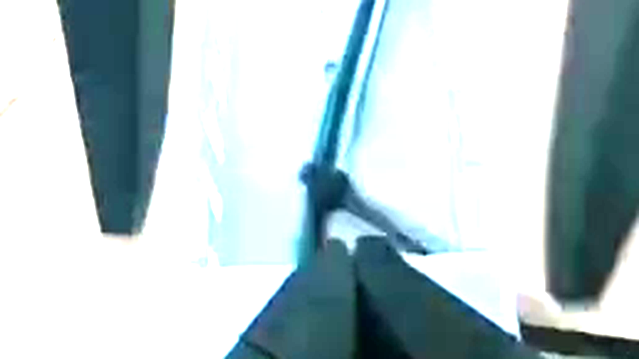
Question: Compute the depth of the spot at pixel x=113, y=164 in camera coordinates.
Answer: about 9.9 cm

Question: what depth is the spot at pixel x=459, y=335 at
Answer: about 7.9 cm

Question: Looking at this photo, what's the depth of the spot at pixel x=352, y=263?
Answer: about 9.8 cm

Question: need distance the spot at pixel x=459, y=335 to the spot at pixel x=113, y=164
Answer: about 4.7 cm

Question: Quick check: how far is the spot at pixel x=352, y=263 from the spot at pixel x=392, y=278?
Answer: about 0.7 cm

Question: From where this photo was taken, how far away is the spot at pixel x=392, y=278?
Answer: about 9.4 cm

